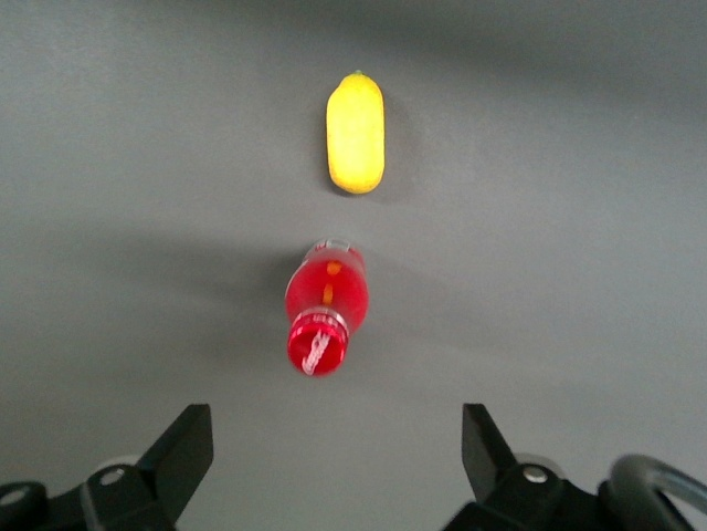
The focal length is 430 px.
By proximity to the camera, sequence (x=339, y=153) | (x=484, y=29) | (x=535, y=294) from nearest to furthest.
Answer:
(x=339, y=153) < (x=484, y=29) < (x=535, y=294)

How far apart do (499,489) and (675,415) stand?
41.7 cm

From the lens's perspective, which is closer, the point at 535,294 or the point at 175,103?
the point at 175,103

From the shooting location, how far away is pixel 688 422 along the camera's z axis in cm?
39.8

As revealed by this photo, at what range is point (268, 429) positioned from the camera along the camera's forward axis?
15.02 inches

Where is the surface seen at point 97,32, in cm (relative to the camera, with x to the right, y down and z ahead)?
(-19.4, -17.4, 31.4)

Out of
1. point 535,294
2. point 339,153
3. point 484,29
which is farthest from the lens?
point 535,294

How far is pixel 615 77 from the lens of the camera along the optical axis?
334mm

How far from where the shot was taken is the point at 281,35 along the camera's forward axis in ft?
1.046

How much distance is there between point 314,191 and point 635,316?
0.302m

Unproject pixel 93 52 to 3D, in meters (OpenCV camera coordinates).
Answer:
(-0.199, -0.160, 0.316)

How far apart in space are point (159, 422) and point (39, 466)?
0.389 ft

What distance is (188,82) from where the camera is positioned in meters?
0.322

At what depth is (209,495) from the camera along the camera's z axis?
39.2cm

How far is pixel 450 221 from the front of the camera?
0.351m

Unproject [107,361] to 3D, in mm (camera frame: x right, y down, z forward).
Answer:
(-215, 82, 363)

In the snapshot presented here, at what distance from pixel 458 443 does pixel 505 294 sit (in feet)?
0.476

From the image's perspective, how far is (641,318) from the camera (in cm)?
37.5

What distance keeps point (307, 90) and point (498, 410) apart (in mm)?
321

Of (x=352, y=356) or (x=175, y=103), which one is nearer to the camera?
(x=175, y=103)

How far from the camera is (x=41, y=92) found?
12.59 inches

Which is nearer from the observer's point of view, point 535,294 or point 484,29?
point 484,29

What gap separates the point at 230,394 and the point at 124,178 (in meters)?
0.199
